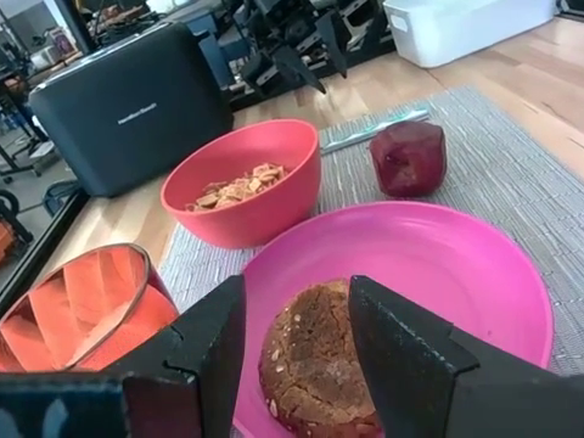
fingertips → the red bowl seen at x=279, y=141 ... 312 millimeters
